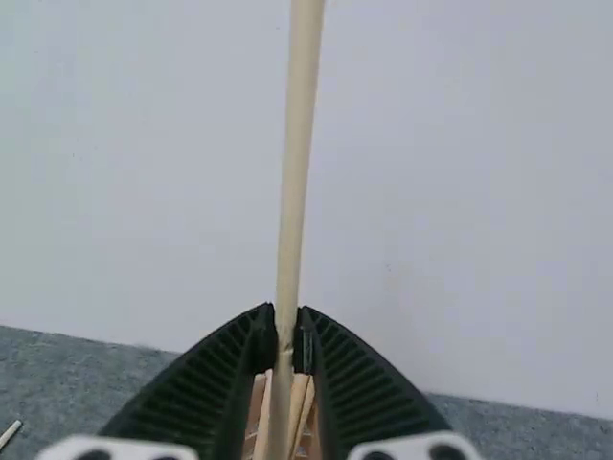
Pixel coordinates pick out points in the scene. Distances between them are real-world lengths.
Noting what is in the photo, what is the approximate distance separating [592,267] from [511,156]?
0.129 metres

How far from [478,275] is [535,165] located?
0.102m

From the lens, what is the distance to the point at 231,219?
14.10 inches

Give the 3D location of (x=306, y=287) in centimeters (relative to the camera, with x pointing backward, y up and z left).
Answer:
(-38.3, -5.0, 0.8)

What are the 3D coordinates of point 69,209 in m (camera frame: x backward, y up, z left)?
(-0.360, 0.018, 0.204)

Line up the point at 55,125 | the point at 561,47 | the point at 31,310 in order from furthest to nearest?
the point at 31,310 → the point at 55,125 → the point at 561,47

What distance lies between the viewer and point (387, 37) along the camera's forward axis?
286mm

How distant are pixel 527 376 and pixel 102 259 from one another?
409 mm

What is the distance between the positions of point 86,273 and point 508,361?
397 mm

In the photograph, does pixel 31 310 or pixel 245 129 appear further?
pixel 31 310

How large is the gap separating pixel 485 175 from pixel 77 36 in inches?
12.10

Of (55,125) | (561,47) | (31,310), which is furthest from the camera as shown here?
(31,310)

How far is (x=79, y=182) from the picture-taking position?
34.9cm

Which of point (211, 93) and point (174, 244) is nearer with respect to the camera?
point (211, 93)

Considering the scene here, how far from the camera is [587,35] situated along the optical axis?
27.9 cm

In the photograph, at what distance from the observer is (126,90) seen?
0.314m

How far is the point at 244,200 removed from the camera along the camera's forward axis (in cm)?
35.0

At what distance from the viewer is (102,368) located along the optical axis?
373mm

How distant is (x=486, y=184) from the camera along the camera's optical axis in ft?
1.095

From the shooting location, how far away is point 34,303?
0.402 meters

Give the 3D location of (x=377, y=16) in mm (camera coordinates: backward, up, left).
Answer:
(-279, 137, -40)

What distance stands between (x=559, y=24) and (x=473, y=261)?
0.182 meters
